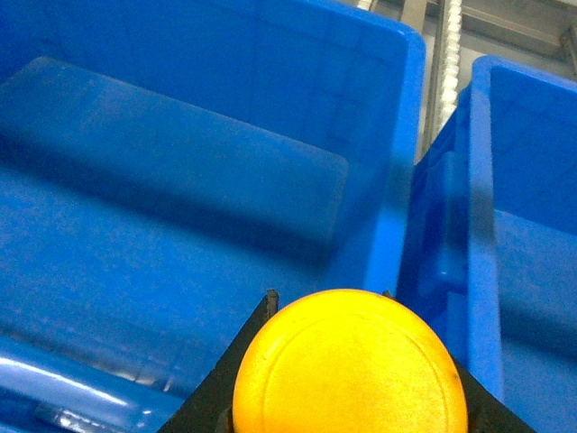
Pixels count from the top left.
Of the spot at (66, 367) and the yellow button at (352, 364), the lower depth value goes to the yellow button at (352, 364).
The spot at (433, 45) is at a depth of 69.4 centimetres.
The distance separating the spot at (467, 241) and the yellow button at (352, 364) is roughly 17.1 centimetres.
